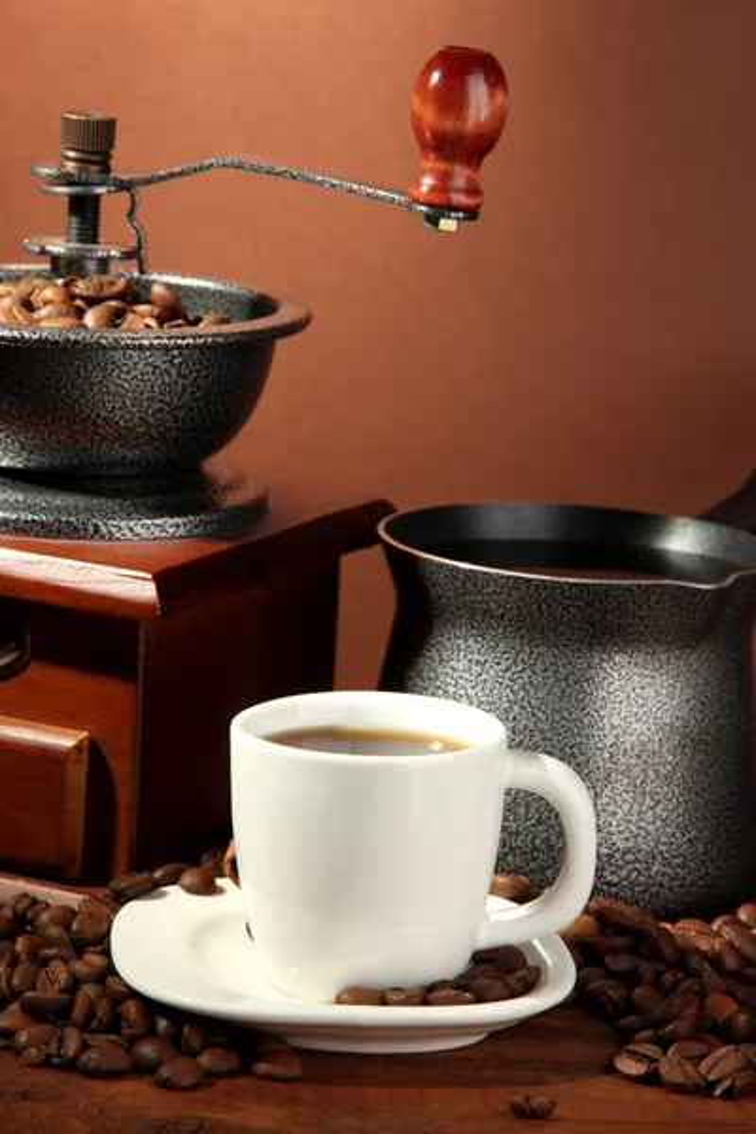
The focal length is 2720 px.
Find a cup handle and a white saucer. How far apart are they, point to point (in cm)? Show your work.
Cup handle: pixel (571, 866), depth ≈ 65.3 cm
White saucer: pixel (240, 991), depth ≈ 64.2 cm
Difference across the image ≈ 8.4 cm
Depth difference = 65.3 − 64.2 = 1.1 cm
Total distance = √(difference across the image² + depth difference²) = √(8.4² + 1.1²) = 8.5 cm
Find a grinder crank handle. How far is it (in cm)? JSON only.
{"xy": [437, 131], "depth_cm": 70.8}
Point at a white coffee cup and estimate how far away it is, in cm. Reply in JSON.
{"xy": [386, 843], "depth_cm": 62.5}
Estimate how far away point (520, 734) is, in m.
0.71
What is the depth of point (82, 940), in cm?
67.7
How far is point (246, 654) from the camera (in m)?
0.76
